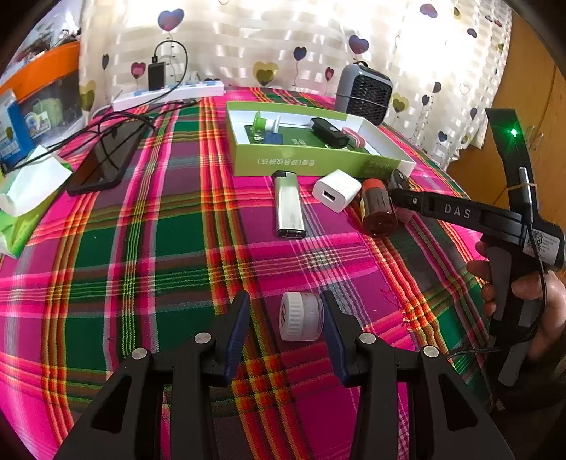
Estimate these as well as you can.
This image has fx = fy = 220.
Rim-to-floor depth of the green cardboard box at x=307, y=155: 1.3 inches
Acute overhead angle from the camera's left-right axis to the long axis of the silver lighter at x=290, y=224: 85 degrees
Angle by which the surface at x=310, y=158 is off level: 90 degrees
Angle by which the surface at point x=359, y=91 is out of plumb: 7 degrees
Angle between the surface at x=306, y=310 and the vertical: 79 degrees
